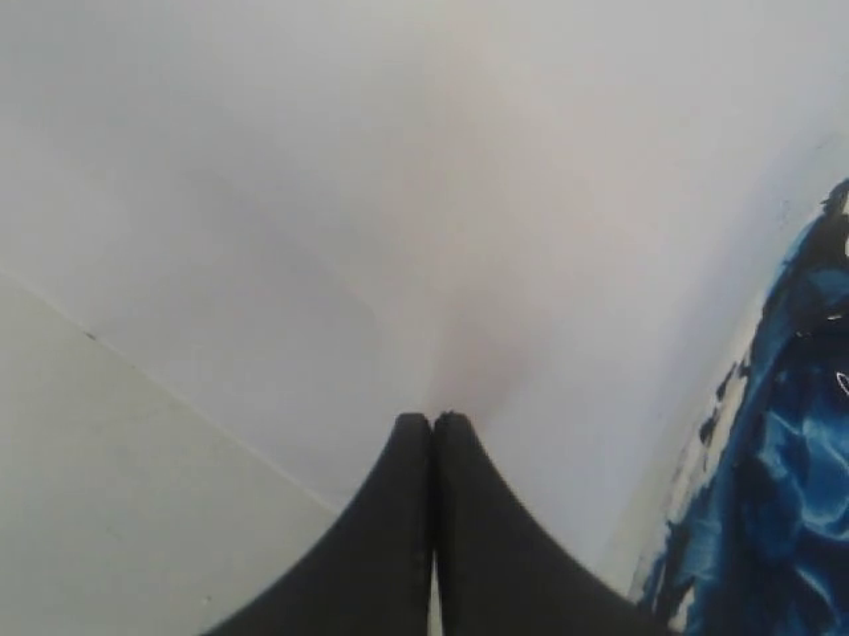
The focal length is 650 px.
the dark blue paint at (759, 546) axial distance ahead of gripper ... 2.7cm
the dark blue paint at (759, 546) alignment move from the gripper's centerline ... Right 8.0cm; down 4.3cm
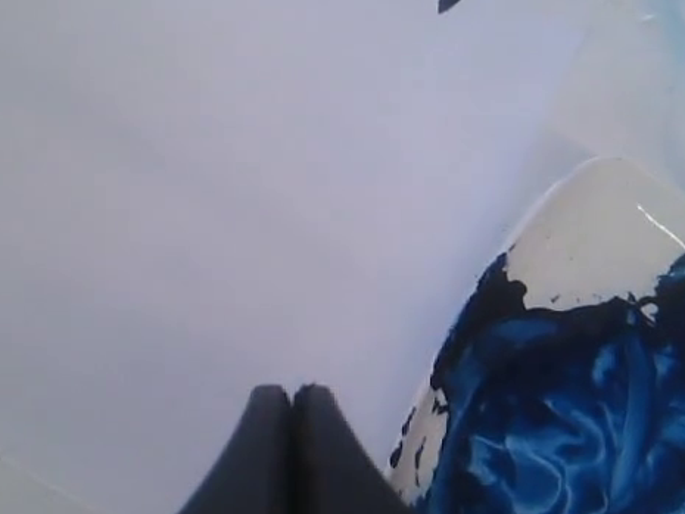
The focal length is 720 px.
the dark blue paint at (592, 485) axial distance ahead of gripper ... 11.4cm
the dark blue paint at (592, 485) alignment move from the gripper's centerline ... Right 11.0cm; down 10.0cm
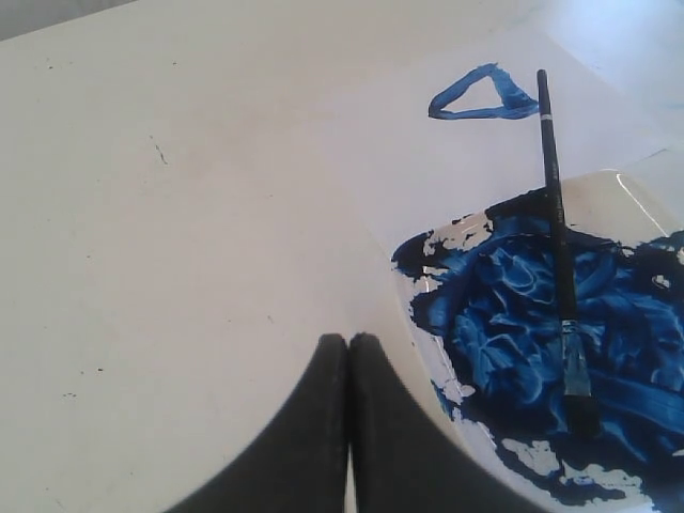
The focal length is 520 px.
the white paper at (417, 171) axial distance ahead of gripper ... 36.2cm
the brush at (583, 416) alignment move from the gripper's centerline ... Right 15.3cm; down 15.7cm
